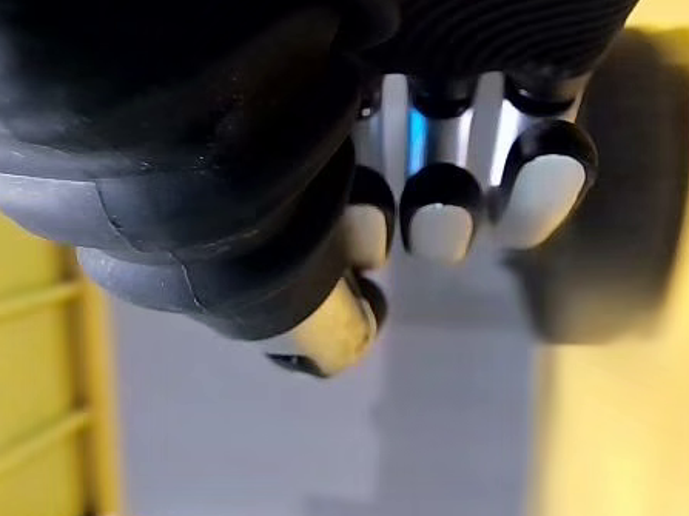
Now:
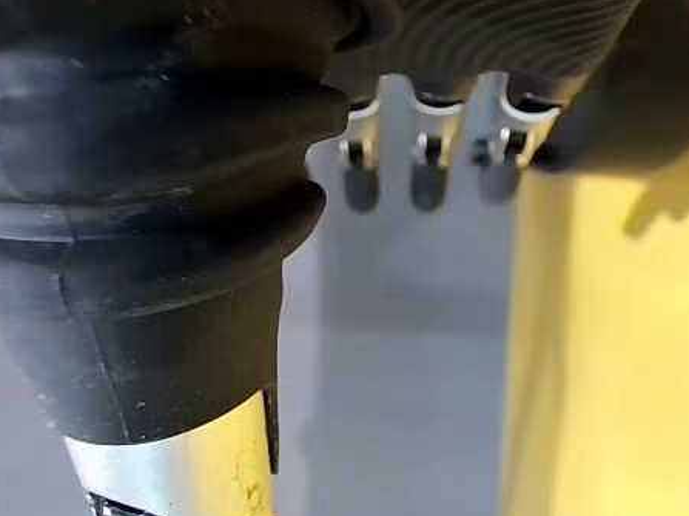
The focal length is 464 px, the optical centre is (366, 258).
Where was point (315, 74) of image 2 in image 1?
on the gripper
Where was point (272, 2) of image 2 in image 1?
on the gripper
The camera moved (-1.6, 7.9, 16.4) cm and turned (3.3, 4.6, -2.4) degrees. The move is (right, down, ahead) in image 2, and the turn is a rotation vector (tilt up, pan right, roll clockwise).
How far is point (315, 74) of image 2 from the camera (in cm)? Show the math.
In image 1: it moves with the camera, so can't triangulate
Depth ≈ 6.3 cm
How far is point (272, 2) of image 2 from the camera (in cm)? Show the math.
In image 1: it moves with the camera, so can't triangulate
Depth ≈ 5.0 cm
